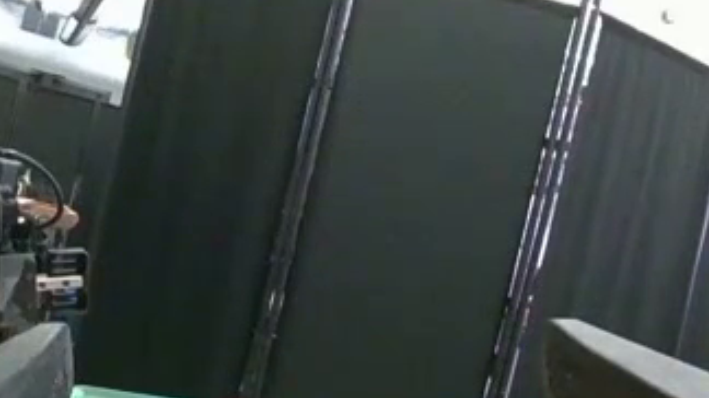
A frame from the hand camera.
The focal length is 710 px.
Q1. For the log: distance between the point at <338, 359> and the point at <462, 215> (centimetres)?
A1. 43 cm

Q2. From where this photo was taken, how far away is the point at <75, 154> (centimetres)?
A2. 436 cm

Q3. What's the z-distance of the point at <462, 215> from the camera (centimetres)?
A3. 165 cm

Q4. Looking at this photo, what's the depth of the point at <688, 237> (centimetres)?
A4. 194 cm

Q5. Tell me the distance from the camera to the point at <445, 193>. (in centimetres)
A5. 164 cm

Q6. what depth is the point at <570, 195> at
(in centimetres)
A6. 173 cm

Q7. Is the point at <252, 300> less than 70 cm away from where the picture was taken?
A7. no

